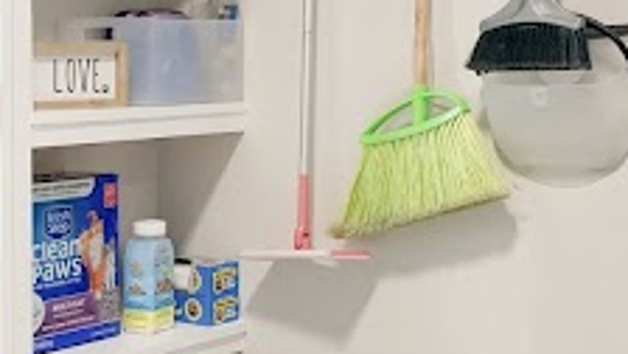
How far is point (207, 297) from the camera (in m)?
2.652
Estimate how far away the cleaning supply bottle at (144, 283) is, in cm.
258.6
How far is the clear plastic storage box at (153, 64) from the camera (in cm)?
259.6
